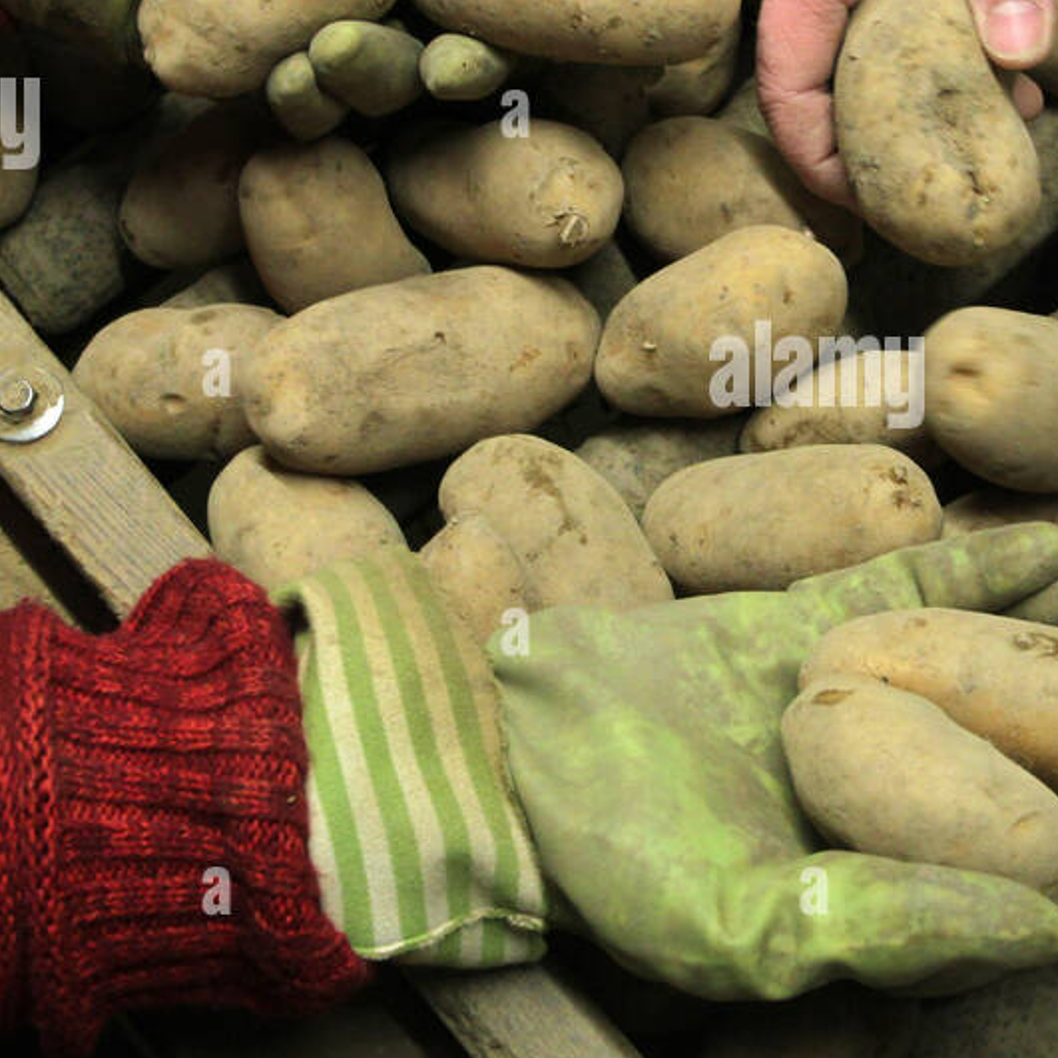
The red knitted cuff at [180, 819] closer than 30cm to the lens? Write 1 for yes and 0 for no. 0
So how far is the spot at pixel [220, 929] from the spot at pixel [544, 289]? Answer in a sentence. Measured point to point, the spot at pixel [220, 929] and the spot at pixel [544, 289] are 24.2cm apart.
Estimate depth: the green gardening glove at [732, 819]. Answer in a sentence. Looking through the camera, the green gardening glove at [732, 819] is about 78.1cm away.
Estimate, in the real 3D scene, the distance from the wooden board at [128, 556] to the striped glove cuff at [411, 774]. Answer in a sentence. The straight-line distance between the wooden board at [128, 556] and the striped glove cuff at [411, 774] is 10.6cm.
